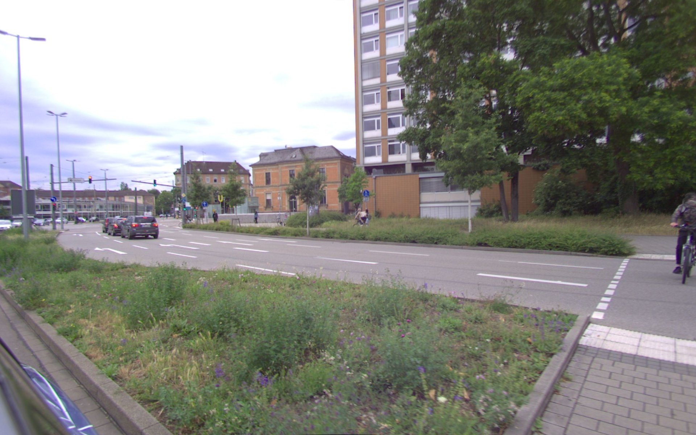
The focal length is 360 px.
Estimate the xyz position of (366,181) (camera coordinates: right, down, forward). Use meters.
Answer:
(2.25, -3.23, 34.17)

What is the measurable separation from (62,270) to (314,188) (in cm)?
1500

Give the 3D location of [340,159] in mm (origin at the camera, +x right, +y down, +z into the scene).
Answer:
(-351, -10064, 65855)

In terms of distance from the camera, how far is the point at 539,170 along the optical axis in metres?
31.2

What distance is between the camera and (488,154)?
1471 cm

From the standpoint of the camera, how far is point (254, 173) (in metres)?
74.1

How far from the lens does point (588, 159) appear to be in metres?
17.1

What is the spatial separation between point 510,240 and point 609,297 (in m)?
8.16

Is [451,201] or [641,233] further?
[451,201]

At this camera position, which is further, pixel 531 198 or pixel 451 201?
pixel 451 201

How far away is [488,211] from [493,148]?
60.0 feet

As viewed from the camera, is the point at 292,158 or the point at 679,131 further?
the point at 292,158

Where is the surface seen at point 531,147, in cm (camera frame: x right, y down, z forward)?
(969, -343, 1857)

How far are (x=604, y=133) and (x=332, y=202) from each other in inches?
2034

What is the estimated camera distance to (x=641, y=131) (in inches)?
626

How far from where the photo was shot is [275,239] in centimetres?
2587

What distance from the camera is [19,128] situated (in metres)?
21.3

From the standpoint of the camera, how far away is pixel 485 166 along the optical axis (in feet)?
51.2

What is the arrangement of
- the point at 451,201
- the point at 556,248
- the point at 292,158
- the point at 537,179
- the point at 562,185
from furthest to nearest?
the point at 292,158, the point at 451,201, the point at 537,179, the point at 562,185, the point at 556,248

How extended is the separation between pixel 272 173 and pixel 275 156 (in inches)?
170

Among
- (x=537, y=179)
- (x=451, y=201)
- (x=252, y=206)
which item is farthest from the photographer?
(x=252, y=206)

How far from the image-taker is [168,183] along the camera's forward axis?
49506 mm

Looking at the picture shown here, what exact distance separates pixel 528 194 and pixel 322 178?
64.7ft
